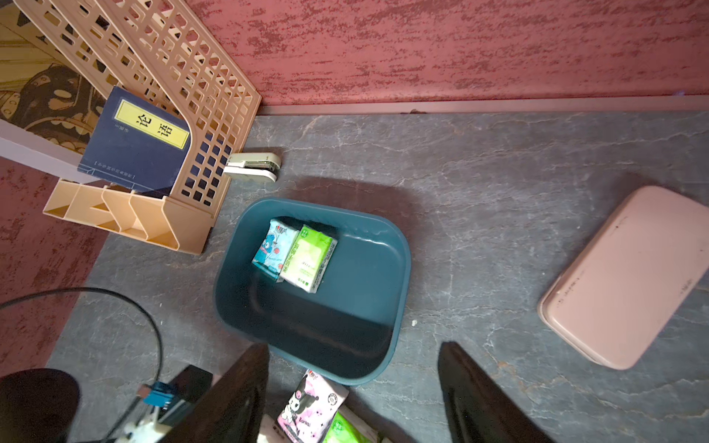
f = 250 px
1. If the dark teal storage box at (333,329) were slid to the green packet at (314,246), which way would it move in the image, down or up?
Up.
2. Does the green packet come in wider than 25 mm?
Yes.
